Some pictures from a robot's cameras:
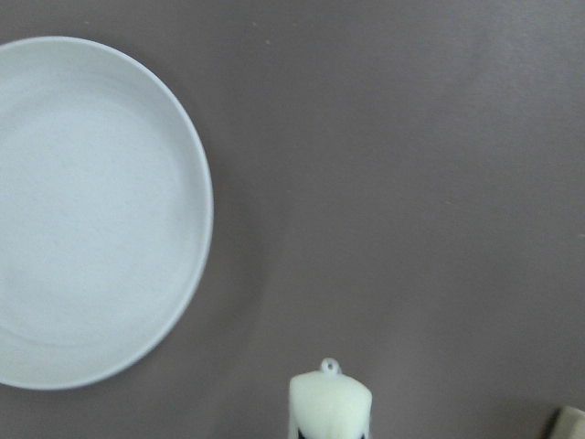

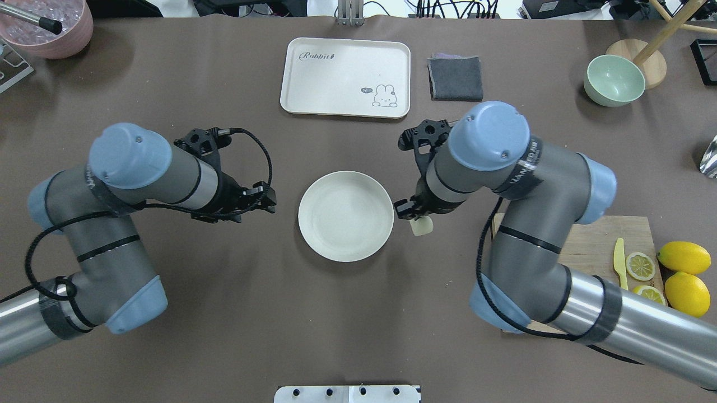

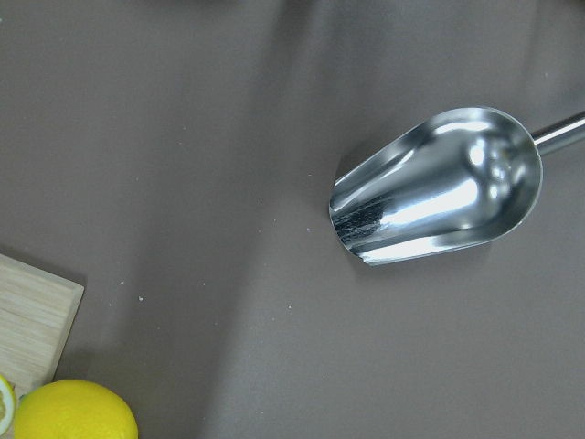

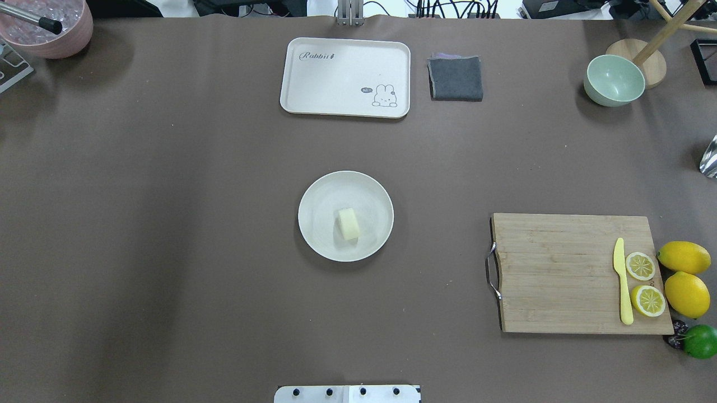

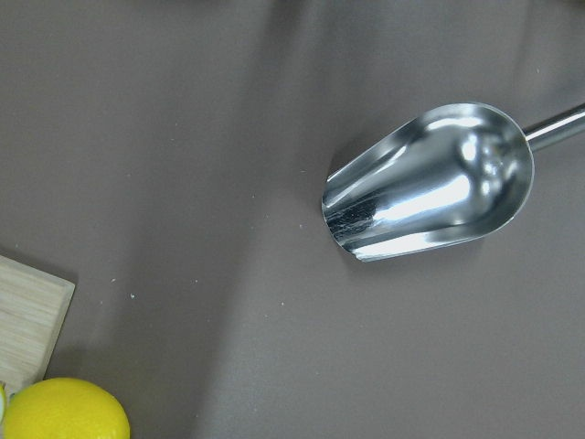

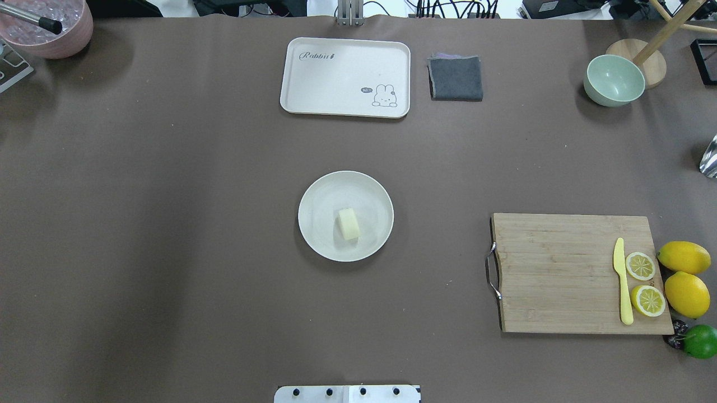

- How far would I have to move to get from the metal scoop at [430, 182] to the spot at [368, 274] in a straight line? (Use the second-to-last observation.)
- 8.5 cm
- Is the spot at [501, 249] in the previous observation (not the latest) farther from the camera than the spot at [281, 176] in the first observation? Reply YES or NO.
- YES
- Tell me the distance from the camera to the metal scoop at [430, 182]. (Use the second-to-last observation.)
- 31.4 cm
